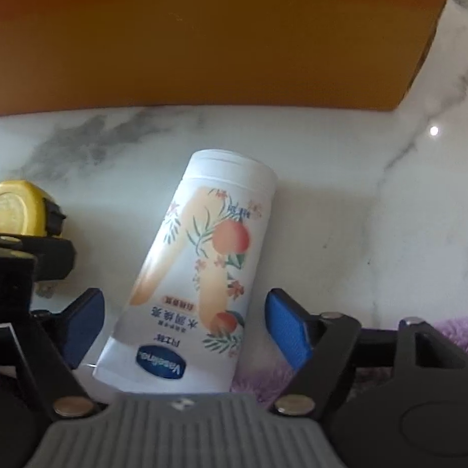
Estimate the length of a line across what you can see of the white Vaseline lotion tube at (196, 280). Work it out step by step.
Actual size ≈ 4.5 cm
Edges: (145, 257), (247, 304)
Apparent size = sqrt((247 - 145)^2 + (304 - 257)^2) = 112 px
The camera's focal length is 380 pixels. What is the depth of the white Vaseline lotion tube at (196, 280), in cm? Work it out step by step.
Depth = focal length * actual size / apparent size = 380 * 4.5 / 112 = 15.3 cm
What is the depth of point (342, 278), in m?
0.163
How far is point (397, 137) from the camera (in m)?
0.192
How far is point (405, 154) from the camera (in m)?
0.187
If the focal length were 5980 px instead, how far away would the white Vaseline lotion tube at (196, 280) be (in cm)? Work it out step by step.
Depth = focal length * actual size / apparent size = 5980 * 4.5 / 112 = 240.3 cm
